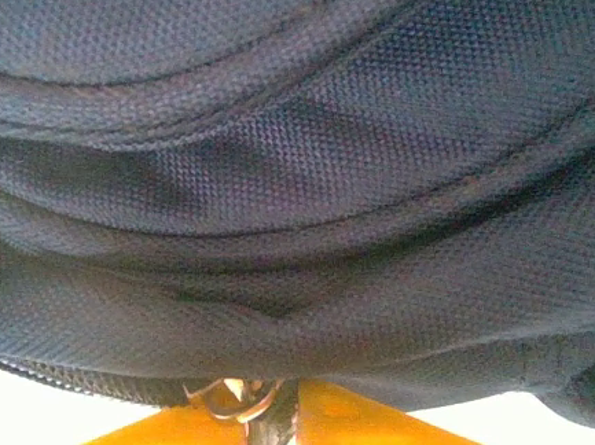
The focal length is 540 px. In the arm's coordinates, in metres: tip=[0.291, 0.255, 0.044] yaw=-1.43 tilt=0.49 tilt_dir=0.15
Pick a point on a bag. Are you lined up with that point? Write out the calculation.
Bag: at (164, 133)
Spot straight below the gripper: (271, 412)
Error right in the picture ≈ -0.011 m
Error up in the picture ≈ 0.043 m
Picture right, in the arm's axes = (cos(yaw), sin(yaw)) = (cos(-1.43), sin(-1.43)) = (0.140, -0.990)
Picture up, in the arm's axes = (-sin(yaw), cos(yaw)) = (0.990, 0.140)
Move = error right × picture right + error up × picture up = -0.011 × (0.140, -0.990) + 0.043 × (0.990, 0.140) = (0.041, 0.017) m
Target = tip + move = (0.291, 0.255) + (0.041, 0.017) = (0.332, 0.272) m
Distance to move = √(0.041² + 0.017²) = 0.044 m
Lined up (within 0.02 m)? 0.044 ≥ 0.02, so no
